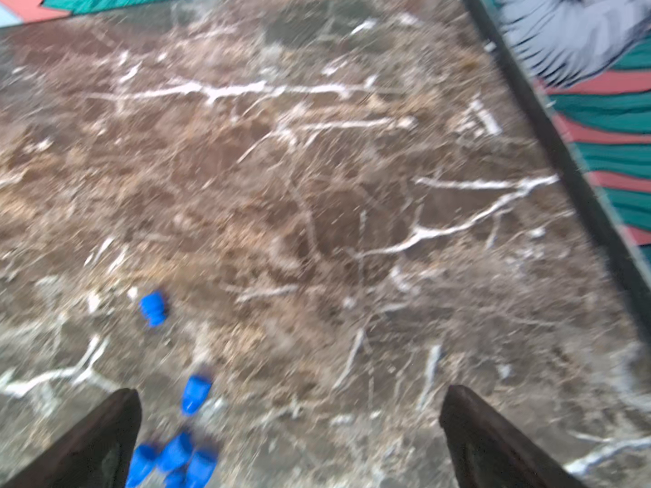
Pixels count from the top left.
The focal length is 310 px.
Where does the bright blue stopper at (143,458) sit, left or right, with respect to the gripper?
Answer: Left.
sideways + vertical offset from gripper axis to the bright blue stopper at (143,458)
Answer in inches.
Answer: 3.6 inches to the left; 4.8 inches down.
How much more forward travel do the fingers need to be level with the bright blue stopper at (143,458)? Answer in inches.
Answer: ~2.0 inches.
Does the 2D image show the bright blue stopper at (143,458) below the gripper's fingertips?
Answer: Yes.
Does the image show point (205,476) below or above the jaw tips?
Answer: Below.
